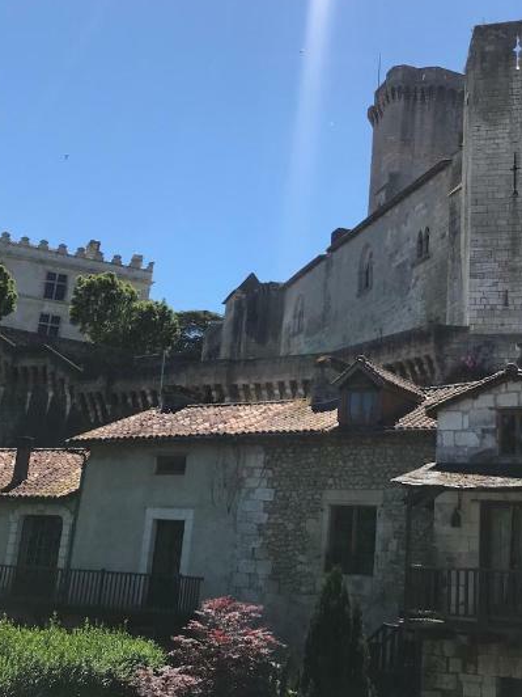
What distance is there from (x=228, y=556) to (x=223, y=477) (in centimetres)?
168

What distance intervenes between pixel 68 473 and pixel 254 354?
3083 cm

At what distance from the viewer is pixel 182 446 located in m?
21.4

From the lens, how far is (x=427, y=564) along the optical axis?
55.0 feet

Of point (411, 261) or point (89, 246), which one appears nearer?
point (411, 261)

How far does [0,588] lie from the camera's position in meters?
22.4

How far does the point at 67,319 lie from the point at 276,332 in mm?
14947

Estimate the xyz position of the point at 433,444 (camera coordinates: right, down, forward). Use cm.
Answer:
(325, 180, 1761)

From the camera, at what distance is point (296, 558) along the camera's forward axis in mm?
18884

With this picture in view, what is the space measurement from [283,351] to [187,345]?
14.7m

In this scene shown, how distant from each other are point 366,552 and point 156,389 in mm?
20077

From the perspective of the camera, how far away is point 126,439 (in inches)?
874

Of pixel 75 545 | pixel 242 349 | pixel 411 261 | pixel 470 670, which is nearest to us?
pixel 470 670

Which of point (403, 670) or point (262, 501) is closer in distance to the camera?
point (403, 670)

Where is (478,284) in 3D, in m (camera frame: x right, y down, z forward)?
(6.99, -2.03, 29.72)

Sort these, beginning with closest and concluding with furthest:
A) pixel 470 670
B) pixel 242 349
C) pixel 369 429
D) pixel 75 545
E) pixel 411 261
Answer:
pixel 470 670
pixel 369 429
pixel 75 545
pixel 411 261
pixel 242 349

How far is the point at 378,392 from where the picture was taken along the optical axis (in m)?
18.9

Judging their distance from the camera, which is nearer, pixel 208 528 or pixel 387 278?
pixel 208 528

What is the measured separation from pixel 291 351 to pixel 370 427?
3466 cm

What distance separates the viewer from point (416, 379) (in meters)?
29.1

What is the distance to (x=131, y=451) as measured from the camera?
22.4m

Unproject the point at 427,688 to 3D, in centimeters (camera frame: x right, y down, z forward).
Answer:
(276, 560, 1579)

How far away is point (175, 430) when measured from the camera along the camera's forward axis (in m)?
22.0
